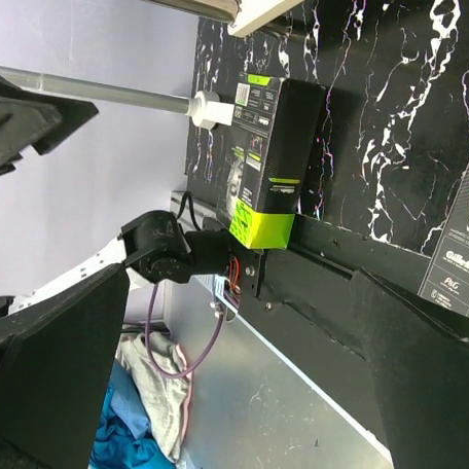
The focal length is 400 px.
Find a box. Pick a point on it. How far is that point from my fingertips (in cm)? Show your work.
Where the fingertips would meet: pixel (234, 279), depth ≈ 14.9 cm
Box: pixel (278, 109), depth ≈ 39.4 cm
Ahead = object depth - fingertip depth = 39.4 - 14.9 = 24.5 cm
Right of the fingertips ≈ 3.9 cm
Down from the fingertips ≈ -13.4 cm
Total distance = √(ahead² + right² + down²) = √(24.5² + 3.9² + (-13.4)²) = 28.2 cm
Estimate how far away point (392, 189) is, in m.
0.332
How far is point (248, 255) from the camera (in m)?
0.533
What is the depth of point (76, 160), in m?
0.758
